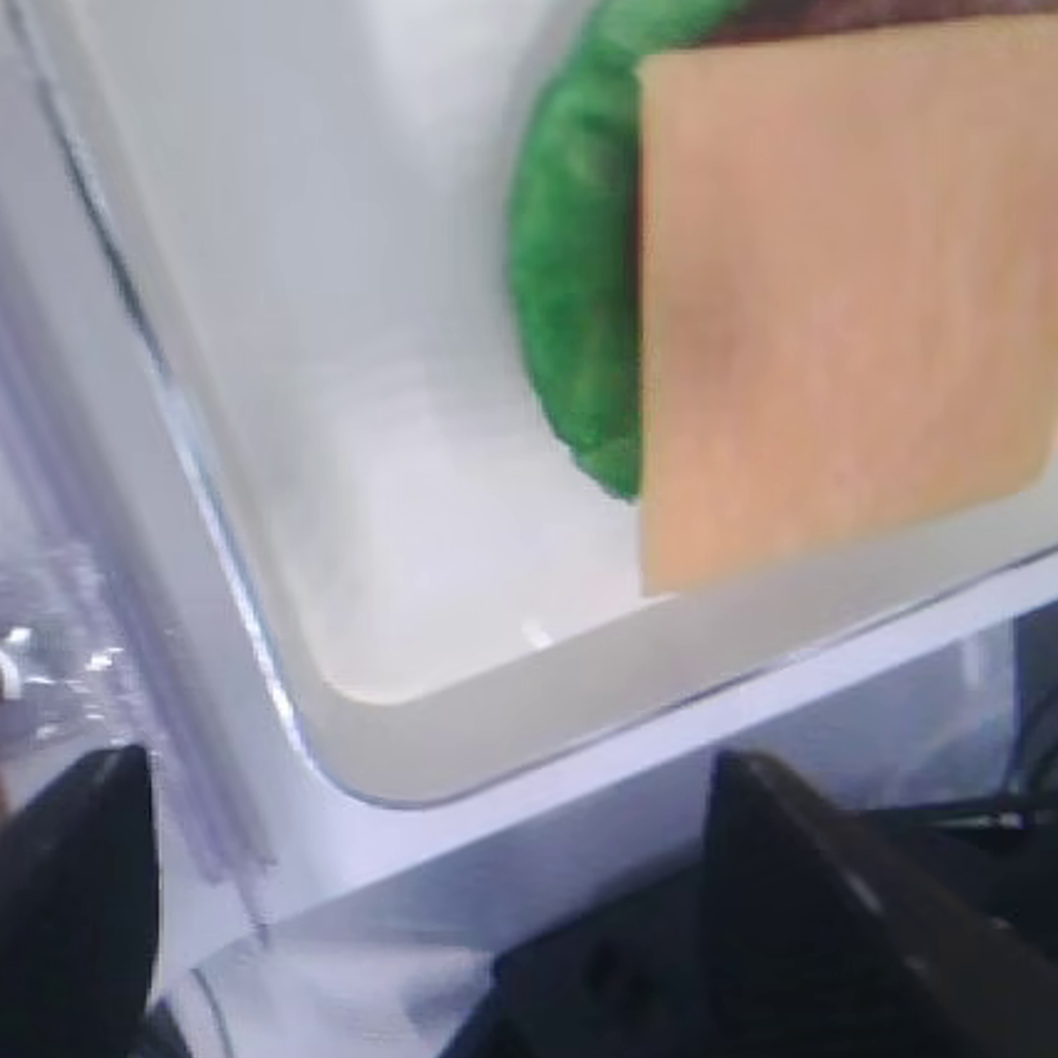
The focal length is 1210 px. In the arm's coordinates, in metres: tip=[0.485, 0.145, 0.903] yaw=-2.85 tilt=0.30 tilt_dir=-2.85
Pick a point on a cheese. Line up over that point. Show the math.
Cheese: pixel (872, 199)
Going straight down, the gripper lands at: (237, 449)
Gap right in the picture ≈ 0.093 m
Gap up in the picture ≈ 0.046 m
Picture right, in the arm's axes = (cos(yaw), sin(yaw)) = (cos(-2.85), sin(-2.85)) = (-0.958, -0.287)
Picture up, in the arm's axes = (-sin(yaw), cos(yaw)) = (0.287, -0.958)
Move = gap right × picture right + gap up × picture up = 0.093 × (-0.958, -0.287) + 0.046 × (0.287, -0.958) = (-0.076, -0.071) m
Goal = tip + move = (0.485, 0.145) + (-0.076, -0.071) = (0.409, 0.074) m
Length of the move = √((-0.076)² + (-0.071)²) = 0.104 m
Lined up to begin with (within 0.02 m)? 0.104 ≥ 0.02, so no
